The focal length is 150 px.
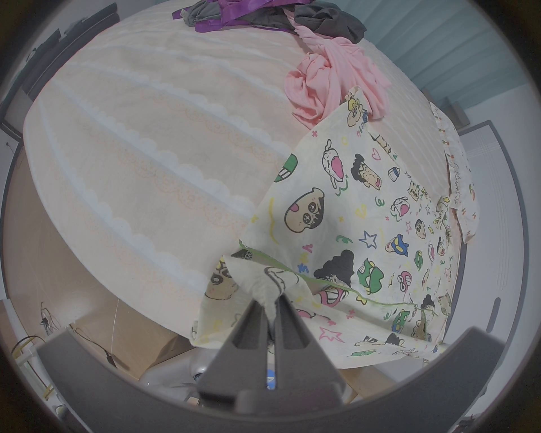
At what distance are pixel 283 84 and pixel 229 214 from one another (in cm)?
19.3

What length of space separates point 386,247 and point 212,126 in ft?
0.86

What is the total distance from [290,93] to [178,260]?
23.1cm

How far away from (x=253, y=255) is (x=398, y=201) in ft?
0.79

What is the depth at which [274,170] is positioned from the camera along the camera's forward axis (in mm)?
145

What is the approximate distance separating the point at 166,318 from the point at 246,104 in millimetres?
243

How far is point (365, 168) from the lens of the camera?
18.1 centimetres

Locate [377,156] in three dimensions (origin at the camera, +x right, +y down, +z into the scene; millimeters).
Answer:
(173, -97, 190)

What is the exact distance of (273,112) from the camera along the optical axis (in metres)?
0.15

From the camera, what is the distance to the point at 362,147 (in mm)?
182

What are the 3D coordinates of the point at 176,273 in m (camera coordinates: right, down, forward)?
(-0.081, 0.049, 0.109)

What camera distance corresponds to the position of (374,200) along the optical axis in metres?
0.18

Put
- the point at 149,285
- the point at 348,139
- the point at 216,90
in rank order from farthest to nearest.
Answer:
the point at 348,139, the point at 216,90, the point at 149,285

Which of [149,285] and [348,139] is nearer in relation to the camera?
[149,285]

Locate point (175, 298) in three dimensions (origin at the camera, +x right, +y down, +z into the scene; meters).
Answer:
(-0.084, 0.073, 0.107)

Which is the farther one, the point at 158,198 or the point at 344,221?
the point at 344,221

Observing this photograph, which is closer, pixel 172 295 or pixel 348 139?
pixel 172 295

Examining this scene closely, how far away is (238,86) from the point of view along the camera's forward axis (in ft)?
0.47

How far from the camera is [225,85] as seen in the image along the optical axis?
0.14 m

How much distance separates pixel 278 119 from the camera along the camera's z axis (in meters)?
0.15

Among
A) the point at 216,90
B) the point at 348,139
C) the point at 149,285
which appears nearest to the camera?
the point at 149,285

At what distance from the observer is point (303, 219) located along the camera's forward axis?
0.14 metres

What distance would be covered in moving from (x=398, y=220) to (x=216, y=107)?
0.30 m
